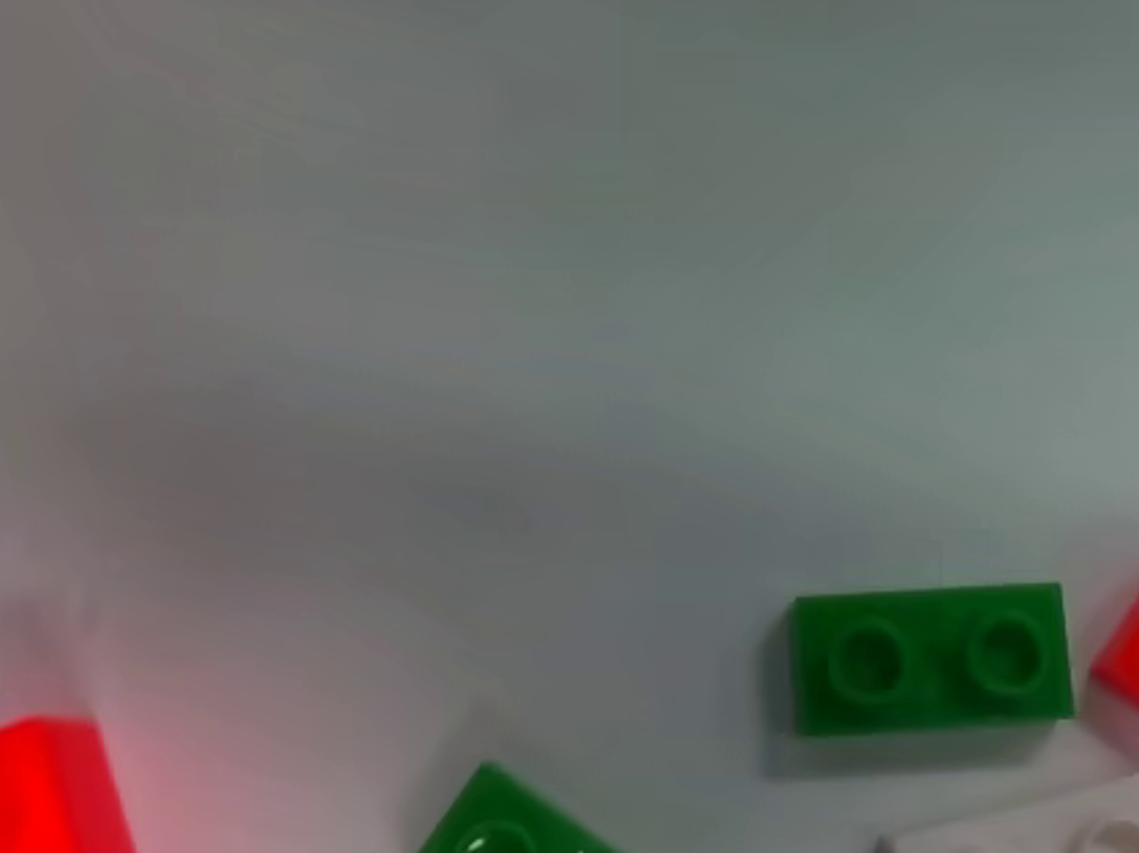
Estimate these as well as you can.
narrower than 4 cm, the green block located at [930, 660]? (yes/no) Yes.
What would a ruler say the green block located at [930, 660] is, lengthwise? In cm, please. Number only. 3.1
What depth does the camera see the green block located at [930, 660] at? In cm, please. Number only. 18.7
